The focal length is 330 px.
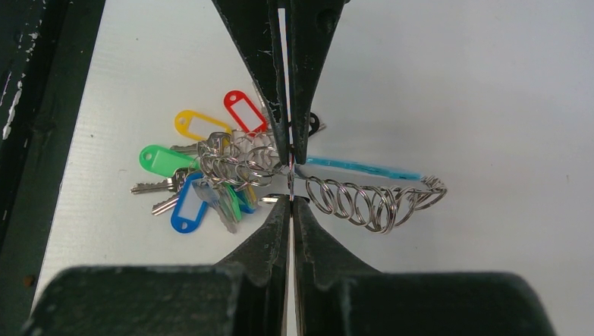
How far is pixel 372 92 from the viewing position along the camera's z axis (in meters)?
0.340

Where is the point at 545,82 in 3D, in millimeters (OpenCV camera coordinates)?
(320, -111, 418)

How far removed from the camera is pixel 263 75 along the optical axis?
12.7 cm

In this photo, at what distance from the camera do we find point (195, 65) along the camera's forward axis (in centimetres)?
29.2

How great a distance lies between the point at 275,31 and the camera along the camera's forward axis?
0.375 ft

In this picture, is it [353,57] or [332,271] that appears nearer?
[332,271]

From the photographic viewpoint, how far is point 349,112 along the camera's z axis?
326 millimetres

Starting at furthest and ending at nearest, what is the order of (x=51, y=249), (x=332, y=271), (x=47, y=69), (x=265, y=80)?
(x=47, y=69)
(x=51, y=249)
(x=265, y=80)
(x=332, y=271)

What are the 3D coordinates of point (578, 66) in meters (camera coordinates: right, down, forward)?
(0.384, -0.139, 0.443)

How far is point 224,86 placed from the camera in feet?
0.968

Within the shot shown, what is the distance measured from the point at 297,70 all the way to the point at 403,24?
0.306m

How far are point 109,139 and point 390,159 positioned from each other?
0.829 ft

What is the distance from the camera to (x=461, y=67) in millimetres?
384

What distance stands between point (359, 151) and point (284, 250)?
24.3 centimetres

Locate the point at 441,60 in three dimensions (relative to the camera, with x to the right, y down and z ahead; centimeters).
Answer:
(16.8, -12.5, 37.8)

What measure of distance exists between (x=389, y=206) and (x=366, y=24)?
27.5cm

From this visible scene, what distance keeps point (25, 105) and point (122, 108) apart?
7.1 cm

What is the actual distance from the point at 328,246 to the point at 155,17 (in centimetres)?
29.2

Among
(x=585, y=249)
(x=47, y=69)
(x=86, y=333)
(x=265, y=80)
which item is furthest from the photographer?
(x=585, y=249)

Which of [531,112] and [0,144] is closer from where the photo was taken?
[0,144]

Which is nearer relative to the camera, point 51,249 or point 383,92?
point 51,249

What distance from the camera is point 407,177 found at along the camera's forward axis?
0.328m

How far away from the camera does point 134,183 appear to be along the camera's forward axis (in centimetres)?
25.5
